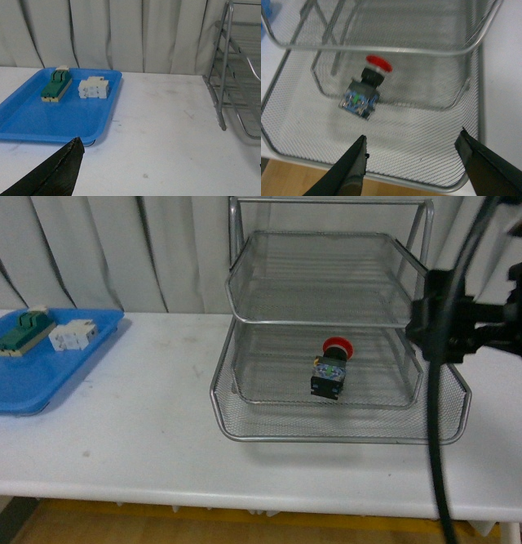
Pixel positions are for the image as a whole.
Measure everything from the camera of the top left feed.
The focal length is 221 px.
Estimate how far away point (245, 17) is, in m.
0.627
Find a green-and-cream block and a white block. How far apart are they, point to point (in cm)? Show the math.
Green-and-cream block: at (57, 83), depth: about 62.5 cm
White block: at (94, 87), depth: about 59.0 cm
Difference in the image plane: about 11.7 cm
Depth difference = 62.5 - 59.0 = 3.5 cm
Straight-line distance = sqrt(difference in the image plane^2 + depth difference^2) = sqrt(11.7^2 + 3.5^2) = 12.2 cm
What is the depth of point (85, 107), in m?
0.568
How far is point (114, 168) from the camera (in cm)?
40.9
